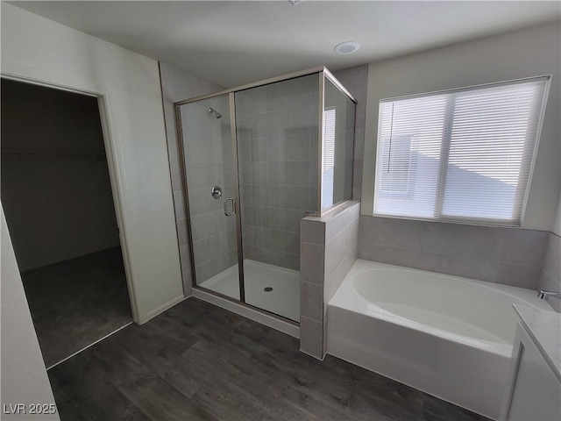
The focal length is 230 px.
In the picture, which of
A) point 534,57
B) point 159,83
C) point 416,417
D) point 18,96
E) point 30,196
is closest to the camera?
point 416,417

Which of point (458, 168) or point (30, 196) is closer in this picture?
point (458, 168)

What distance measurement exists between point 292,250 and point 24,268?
410cm

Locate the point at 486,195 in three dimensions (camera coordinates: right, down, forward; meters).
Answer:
(1.76, -0.13, 1.95)

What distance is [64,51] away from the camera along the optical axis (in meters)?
1.59

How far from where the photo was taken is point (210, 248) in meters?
2.93

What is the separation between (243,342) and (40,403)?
4.40 feet

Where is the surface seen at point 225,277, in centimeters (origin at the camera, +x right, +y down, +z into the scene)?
(-71, 87, 294)

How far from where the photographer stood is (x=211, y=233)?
9.57 ft

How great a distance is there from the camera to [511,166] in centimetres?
184

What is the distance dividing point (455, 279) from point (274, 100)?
2595 millimetres

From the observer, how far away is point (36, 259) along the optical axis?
3.55 meters

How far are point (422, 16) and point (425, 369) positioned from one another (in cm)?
233

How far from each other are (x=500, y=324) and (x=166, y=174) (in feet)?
10.8

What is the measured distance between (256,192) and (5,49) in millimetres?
2210

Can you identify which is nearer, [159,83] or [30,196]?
[159,83]

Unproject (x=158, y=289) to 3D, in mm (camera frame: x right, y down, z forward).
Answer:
(-1270, 824, 2355)

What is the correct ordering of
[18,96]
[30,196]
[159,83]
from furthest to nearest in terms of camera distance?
[30,196], [18,96], [159,83]

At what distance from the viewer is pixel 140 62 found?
205 cm

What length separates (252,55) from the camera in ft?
6.74

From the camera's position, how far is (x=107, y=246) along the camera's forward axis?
4480 mm

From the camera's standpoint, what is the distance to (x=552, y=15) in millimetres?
1487

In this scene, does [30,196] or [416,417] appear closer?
[416,417]
